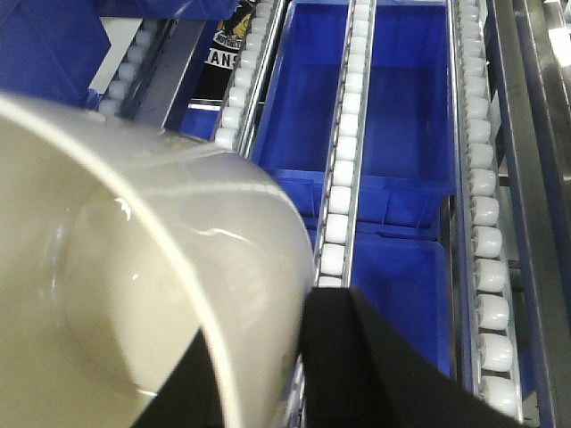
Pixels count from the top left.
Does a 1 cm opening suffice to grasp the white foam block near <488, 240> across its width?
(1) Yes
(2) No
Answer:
(2)
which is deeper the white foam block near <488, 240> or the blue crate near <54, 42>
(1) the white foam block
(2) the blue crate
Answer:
(2)
